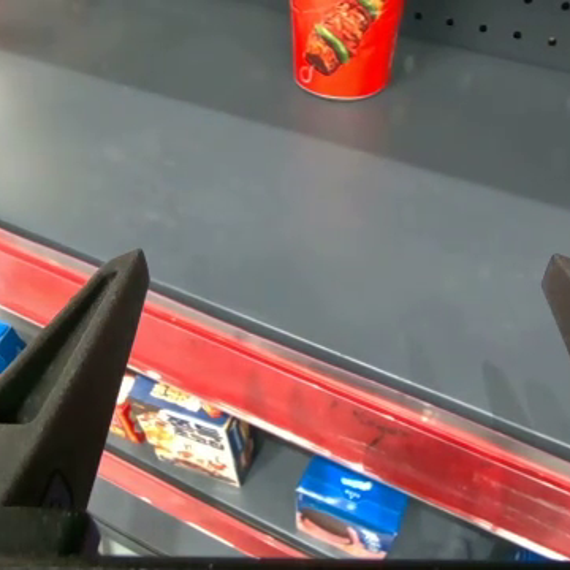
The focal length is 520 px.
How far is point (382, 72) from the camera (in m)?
0.336
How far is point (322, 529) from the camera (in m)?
0.444
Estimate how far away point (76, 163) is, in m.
0.290
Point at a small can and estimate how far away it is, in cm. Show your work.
Position in the image: (344, 30)
Edges: (293, 49), (393, 49)
Size in pixels = 393 − 293 = 100 px
Actual size ≈ 6.3 cm
Distance from the camera = focal length × actual size ÷ size in pixels = 520 × 6.3 ÷ 100 = 32.8 cm
